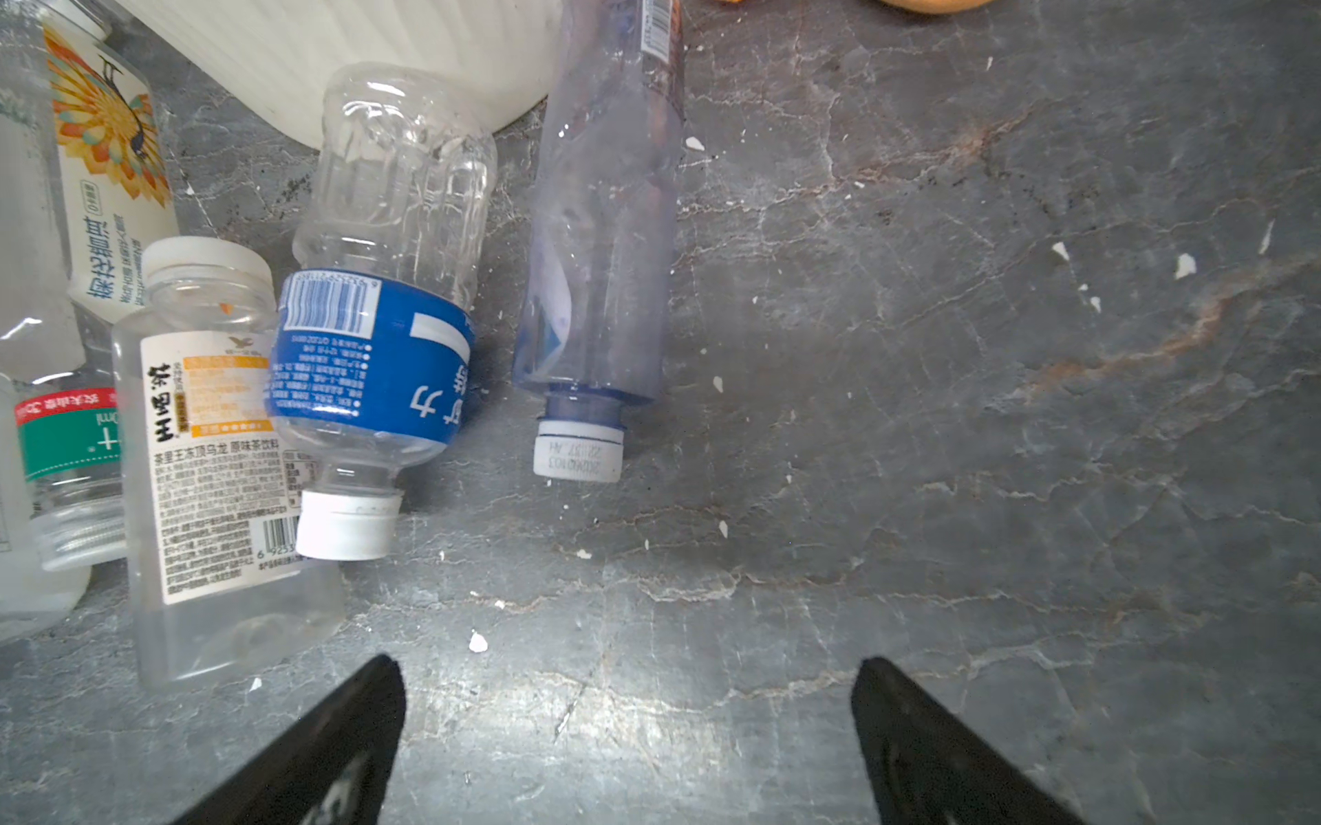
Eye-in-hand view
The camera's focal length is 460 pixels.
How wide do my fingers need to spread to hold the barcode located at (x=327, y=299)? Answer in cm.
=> 1.8 centimeters.
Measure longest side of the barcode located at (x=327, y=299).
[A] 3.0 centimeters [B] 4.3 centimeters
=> A
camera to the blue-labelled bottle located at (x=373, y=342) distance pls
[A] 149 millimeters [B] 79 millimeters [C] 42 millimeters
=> A
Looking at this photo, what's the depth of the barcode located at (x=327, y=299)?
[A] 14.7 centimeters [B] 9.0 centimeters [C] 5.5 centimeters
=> A
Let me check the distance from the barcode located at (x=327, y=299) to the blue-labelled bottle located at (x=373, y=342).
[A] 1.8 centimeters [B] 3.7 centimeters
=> A
